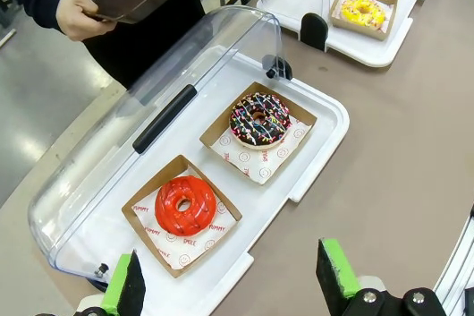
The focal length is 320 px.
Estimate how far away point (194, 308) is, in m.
0.417
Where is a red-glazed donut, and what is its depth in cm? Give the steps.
Position in the image: (190, 190)
Edges: (185, 176), (185, 235)
Span in the image = 235 − 176 = 59 px
Actual span ≈ 8.6 cm
Distance = focal length × actual span / span in the image = 320 × 8.6 / 59 = 46.6 cm
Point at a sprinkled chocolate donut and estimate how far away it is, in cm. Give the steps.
Position in the image: (260, 122)
Edges: (239, 100), (279, 140)
Span in the image = √((279 − 239)² + (140 − 100)²) = 57 px
Actual span ≈ 9.1 cm
Distance = focal length × actual span / span in the image = 320 × 9.1 / 57 = 51.1 cm
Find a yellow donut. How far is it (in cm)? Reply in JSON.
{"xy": [359, 10], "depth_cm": 57.6}
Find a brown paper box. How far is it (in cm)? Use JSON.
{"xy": [181, 163], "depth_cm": 49.9}
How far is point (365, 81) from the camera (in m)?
0.540
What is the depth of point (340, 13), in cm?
58.6
